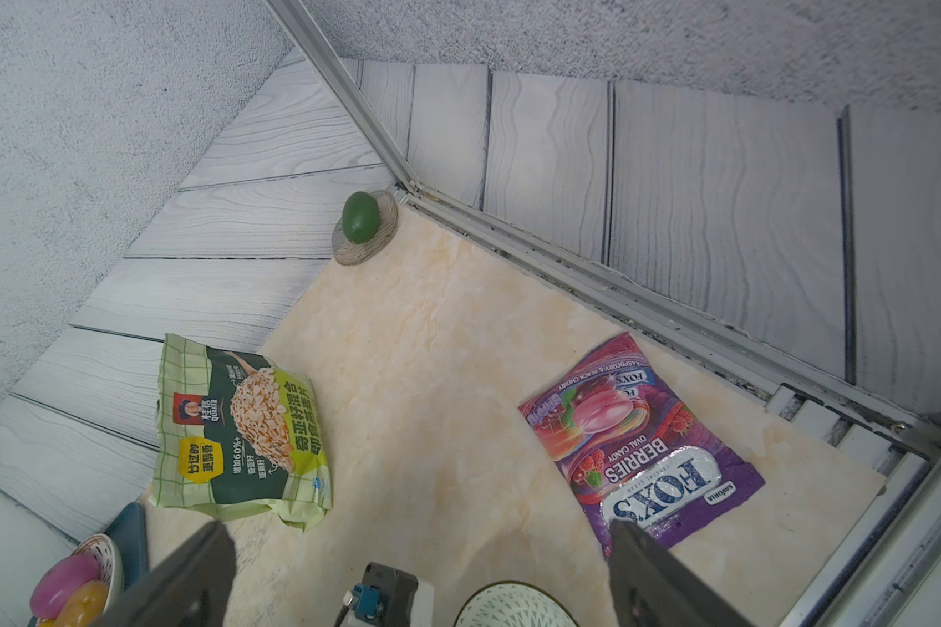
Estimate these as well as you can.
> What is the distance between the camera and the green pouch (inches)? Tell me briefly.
The green pouch appears at a camera distance of 16.3 inches.
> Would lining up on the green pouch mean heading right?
No.
